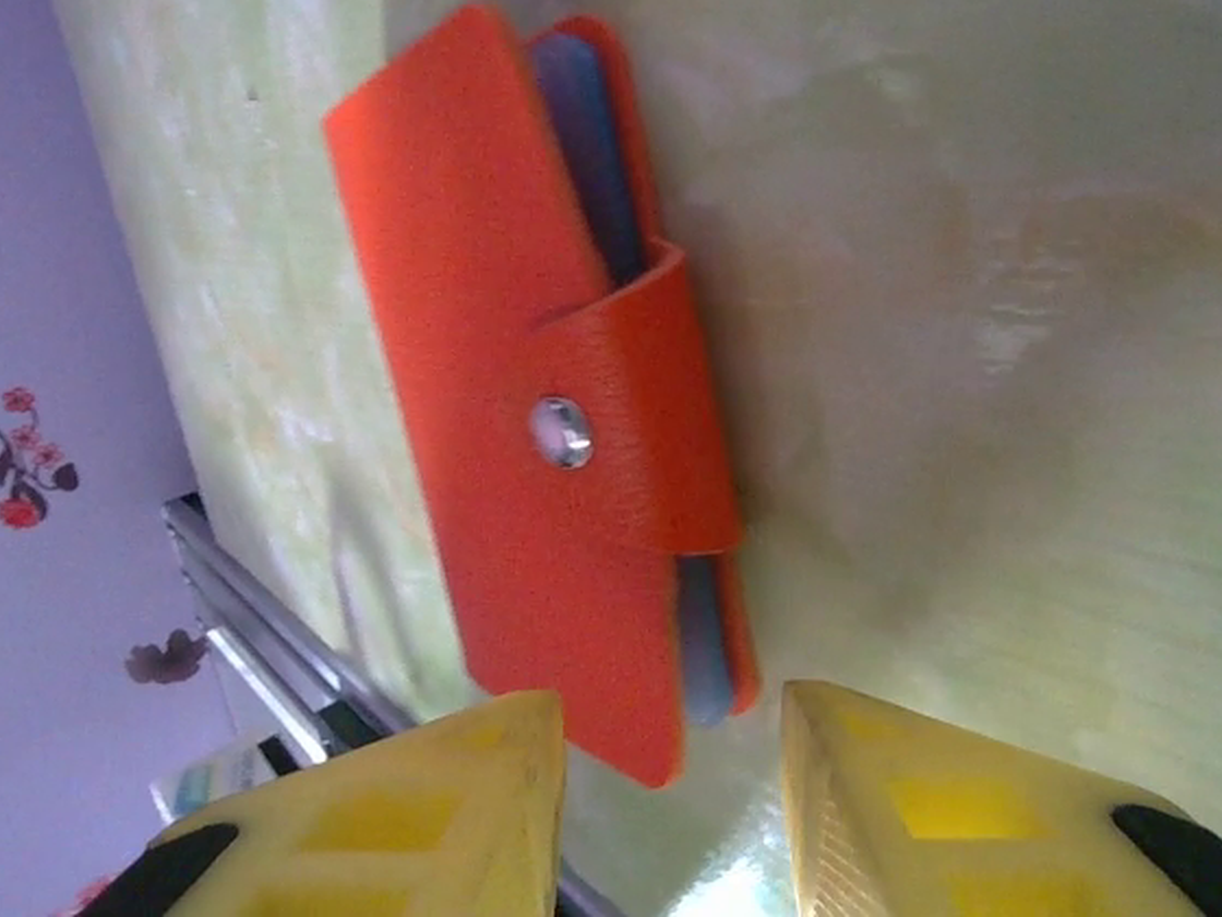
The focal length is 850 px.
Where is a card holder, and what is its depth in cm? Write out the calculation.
Pixel: (544, 437)
Edge pixels: (455, 15), (662, 782)
Size in pixels = √((662 - 455)² + (782 - 15)²) = 794 px
Physical size ≈ 10.4 cm
Depth = focal length × physical size / size in pixels = 850 × 10.4 / 794 = 11.1 cm
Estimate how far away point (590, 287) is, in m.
0.100
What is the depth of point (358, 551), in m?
0.243
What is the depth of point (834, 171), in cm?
9.0
